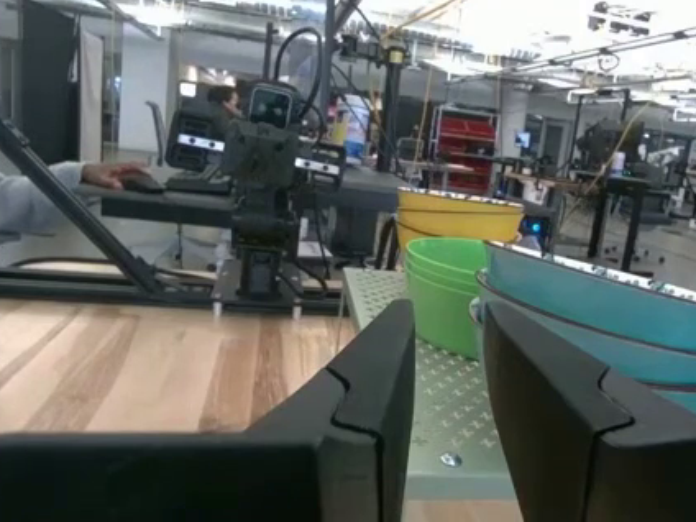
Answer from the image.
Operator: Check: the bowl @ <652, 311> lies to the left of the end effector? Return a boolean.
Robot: false
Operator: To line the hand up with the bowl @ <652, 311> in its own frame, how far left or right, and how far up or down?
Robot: Right by 3.6 in, then down by 1.8 in.
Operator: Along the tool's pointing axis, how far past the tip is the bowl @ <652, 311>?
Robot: Approx. 3.5 in.
